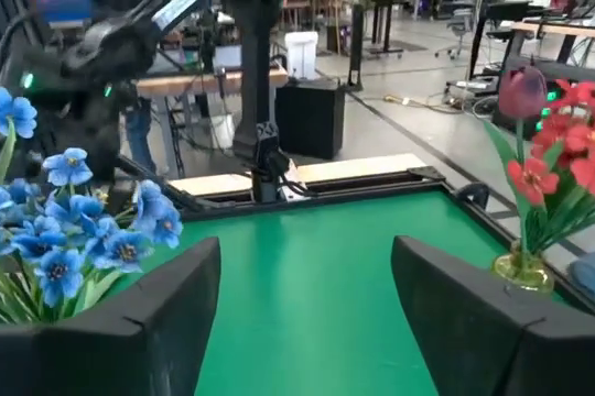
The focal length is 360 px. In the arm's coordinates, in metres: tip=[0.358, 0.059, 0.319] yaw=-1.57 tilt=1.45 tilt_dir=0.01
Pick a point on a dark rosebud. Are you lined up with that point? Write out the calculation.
Dark rosebud: at (520, 92)
Where the gripper would land, going straight down: below the image
Offset right in the image: about 0.202 m
Offset up in the image: about 0.216 m
Image right, in the arm's axes = (cos(yaw), sin(yaw)) = (cos(-1.57), sin(-1.57)) = (0.001, -1.000)
Image up, in the arm's axes = (-sin(yaw), cos(yaw)) = (1.000, 0.001)
Move = offset right * image right + offset up * image up = 0.202 * (0.001, -1.000) + 0.216 * (1.000, 0.001) = (0.216, -0.202) m
Goal = tip + move = (0.358, 0.059) + (0.216, -0.202) = (0.574, -0.143) m
Distance to move = sqrt(0.216^2 + (-0.202)^2) = 0.296 m
Lined up (within 0.02 m)? 0.296 >= 0.02, so no
